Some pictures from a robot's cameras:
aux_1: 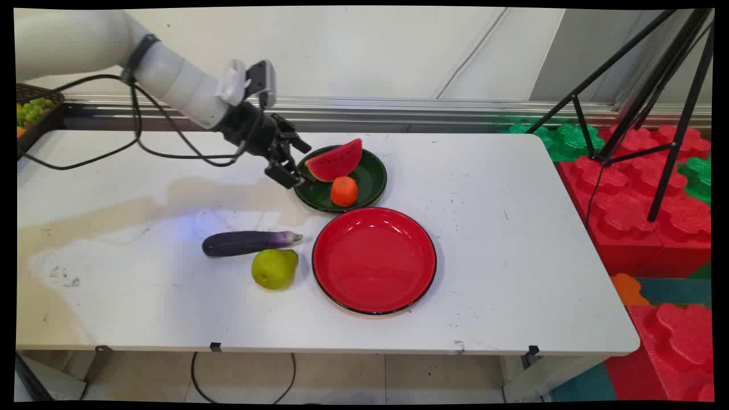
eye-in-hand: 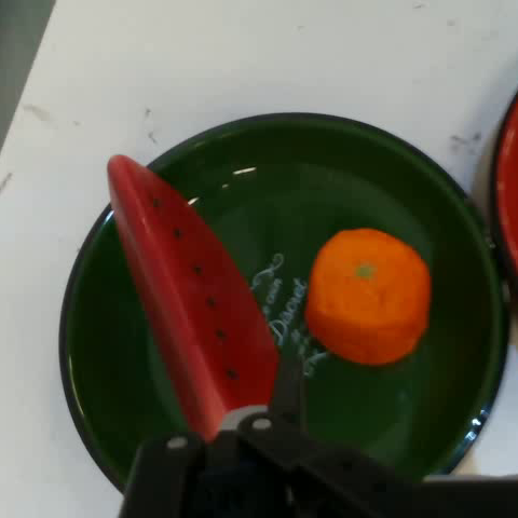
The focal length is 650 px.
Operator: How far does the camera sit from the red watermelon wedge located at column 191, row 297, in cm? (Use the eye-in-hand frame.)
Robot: About 26.9 centimeters.
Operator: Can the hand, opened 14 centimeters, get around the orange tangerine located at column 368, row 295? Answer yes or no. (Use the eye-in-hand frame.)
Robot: Yes.
